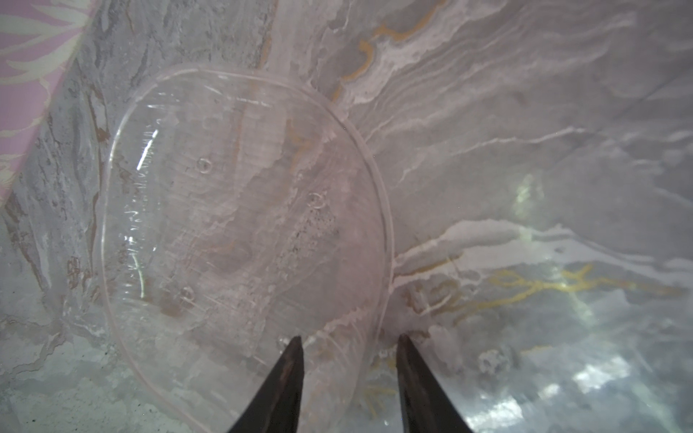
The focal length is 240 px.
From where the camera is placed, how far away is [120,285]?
15.5cm

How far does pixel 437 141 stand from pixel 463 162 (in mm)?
11

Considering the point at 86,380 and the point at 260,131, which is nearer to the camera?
the point at 260,131

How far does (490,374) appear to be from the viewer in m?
0.088

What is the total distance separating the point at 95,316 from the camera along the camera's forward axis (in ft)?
0.545

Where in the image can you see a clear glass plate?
(243, 224)

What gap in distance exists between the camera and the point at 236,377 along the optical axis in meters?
0.128

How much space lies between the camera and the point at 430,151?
0.293 feet

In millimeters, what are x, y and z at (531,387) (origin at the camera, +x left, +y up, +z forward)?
(-64, -56, 84)

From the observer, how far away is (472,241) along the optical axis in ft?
0.285

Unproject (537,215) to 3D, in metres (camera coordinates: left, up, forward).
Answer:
(-0.063, -0.001, 0.080)

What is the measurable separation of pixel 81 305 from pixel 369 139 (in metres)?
0.228

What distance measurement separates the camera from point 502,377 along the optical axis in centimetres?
8.6

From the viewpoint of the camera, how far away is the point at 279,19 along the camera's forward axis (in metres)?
0.106

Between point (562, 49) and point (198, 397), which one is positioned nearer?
point (562, 49)

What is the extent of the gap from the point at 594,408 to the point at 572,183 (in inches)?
2.68

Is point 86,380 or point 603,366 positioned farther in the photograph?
point 86,380

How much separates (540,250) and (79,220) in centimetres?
26.0
